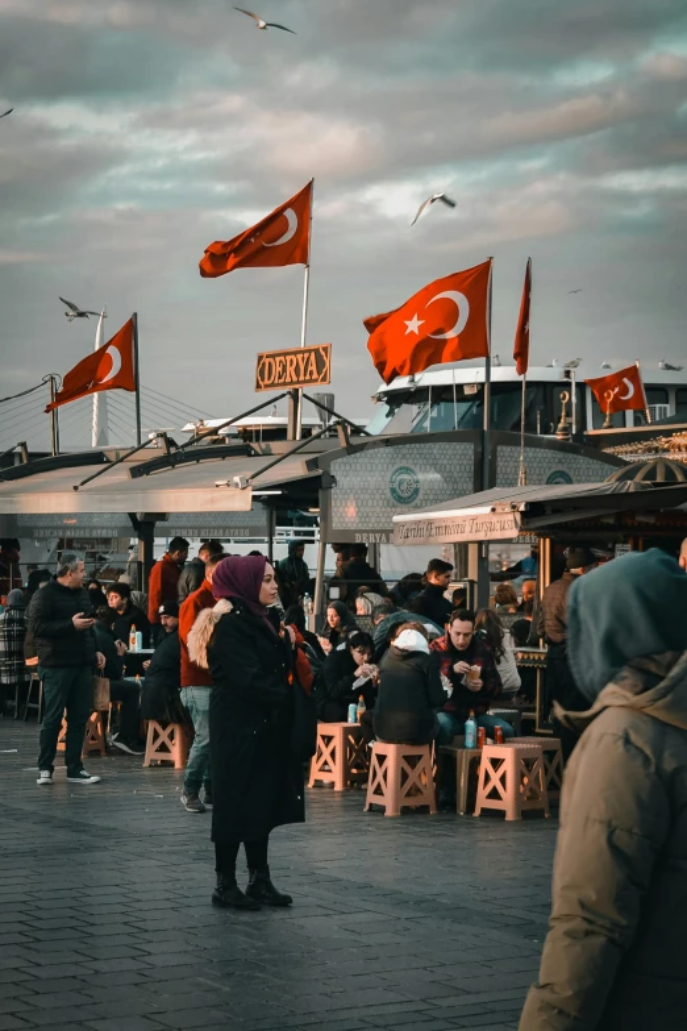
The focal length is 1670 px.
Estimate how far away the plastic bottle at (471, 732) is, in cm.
1232.8
